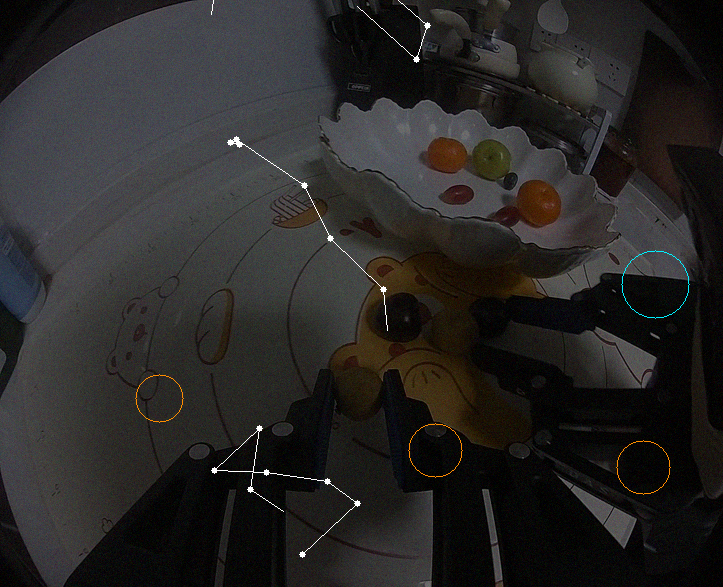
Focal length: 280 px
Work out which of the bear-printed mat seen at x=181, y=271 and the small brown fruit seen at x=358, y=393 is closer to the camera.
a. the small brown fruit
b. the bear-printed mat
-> a. the small brown fruit
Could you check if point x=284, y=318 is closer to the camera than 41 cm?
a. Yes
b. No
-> a. Yes
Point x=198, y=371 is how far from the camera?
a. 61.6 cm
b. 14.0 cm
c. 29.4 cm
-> b. 14.0 cm
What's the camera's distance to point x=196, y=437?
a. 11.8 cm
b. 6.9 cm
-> a. 11.8 cm
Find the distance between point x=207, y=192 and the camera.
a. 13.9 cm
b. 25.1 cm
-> b. 25.1 cm
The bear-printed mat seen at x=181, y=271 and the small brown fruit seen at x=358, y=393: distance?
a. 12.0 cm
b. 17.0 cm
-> b. 17.0 cm
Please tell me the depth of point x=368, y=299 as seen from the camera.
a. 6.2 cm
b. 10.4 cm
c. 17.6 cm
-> c. 17.6 cm
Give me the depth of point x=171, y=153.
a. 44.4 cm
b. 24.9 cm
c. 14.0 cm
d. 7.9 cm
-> b. 24.9 cm
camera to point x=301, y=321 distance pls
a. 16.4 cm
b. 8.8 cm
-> a. 16.4 cm
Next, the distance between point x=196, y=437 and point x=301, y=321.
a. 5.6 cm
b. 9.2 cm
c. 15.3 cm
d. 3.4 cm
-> b. 9.2 cm
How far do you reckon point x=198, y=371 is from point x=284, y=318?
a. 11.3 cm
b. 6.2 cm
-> b. 6.2 cm
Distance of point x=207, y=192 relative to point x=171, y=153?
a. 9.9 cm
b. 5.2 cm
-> a. 9.9 cm
